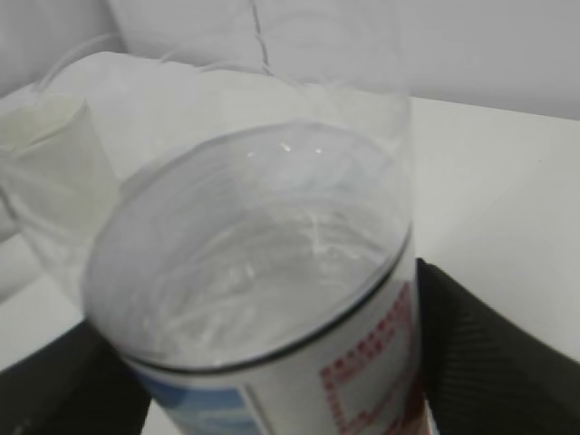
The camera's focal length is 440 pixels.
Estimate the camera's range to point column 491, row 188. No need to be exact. about 26 centimeters
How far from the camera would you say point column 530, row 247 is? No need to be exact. about 22 centimeters
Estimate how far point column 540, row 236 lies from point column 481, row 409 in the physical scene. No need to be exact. about 17 centimeters
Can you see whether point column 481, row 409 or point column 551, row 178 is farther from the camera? point column 551, row 178
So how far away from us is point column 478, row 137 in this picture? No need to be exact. about 30 centimeters
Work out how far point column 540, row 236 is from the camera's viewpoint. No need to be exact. about 22 centimeters
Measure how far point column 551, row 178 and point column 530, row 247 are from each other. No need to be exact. about 6 centimeters
